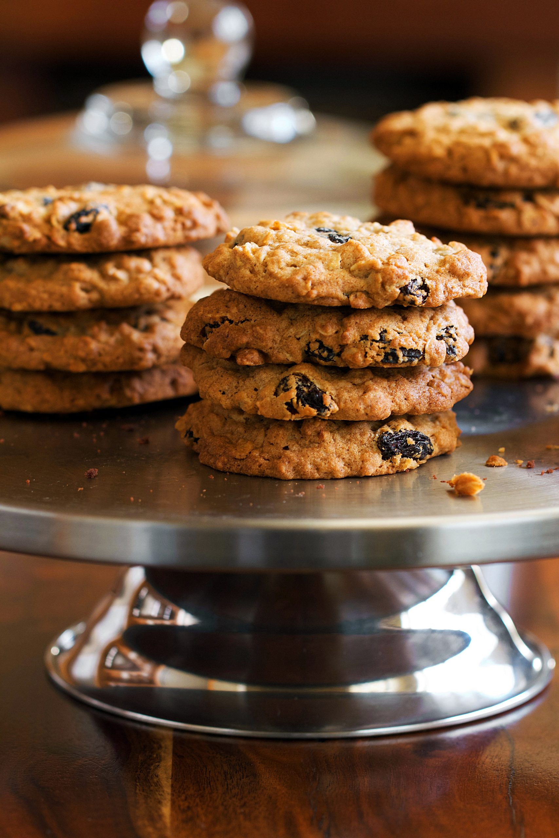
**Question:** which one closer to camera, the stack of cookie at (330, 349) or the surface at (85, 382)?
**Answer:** That would be the stack of cookie at (330, 349).

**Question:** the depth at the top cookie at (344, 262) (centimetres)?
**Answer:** Its depth is about 41.0 centimetres.

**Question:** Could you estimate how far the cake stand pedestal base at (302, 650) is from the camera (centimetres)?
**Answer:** It's roughly 45.9 centimetres from the lens.

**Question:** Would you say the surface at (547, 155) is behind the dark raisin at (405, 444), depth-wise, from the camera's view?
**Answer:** yes

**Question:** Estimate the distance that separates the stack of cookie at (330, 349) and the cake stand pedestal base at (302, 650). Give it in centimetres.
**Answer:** Roughly 10.0 centimetres.

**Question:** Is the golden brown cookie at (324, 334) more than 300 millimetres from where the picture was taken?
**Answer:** yes

